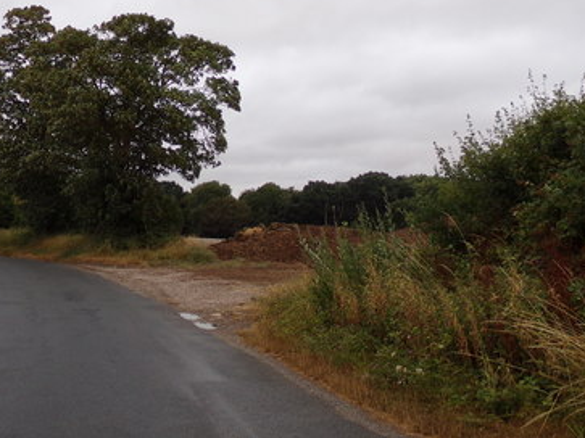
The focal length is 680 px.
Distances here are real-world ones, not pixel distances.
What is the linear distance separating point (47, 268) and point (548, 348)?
24242mm

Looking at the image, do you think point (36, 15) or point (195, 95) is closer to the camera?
point (195, 95)

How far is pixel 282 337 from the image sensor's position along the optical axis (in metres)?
10.4

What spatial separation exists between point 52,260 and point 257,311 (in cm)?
2423

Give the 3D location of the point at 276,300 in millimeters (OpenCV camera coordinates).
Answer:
(-325, 1505, 12934)

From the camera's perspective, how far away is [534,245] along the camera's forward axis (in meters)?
8.25

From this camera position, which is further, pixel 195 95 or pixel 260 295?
pixel 195 95

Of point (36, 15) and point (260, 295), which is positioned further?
point (36, 15)

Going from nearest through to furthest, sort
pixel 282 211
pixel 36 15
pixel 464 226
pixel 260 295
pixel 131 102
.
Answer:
pixel 464 226 → pixel 260 295 → pixel 131 102 → pixel 36 15 → pixel 282 211

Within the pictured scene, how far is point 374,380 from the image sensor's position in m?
7.53

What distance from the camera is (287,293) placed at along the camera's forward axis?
12833mm

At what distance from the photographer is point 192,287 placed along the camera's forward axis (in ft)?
65.5

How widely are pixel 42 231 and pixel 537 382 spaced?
128ft

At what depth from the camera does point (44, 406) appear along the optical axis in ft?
20.4

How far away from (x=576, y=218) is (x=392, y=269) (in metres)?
2.87

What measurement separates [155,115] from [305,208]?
38.0 meters

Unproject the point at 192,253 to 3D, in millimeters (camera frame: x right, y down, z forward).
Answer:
(-4345, 1496, 29454)

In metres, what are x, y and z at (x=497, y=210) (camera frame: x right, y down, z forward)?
(2.75, -0.14, 9.75)

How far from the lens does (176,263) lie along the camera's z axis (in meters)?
28.7

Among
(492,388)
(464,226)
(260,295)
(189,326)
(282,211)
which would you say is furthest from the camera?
(282,211)

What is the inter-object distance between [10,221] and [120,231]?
24086 millimetres

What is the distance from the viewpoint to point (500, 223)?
9.67m

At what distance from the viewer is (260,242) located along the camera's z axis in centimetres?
3009
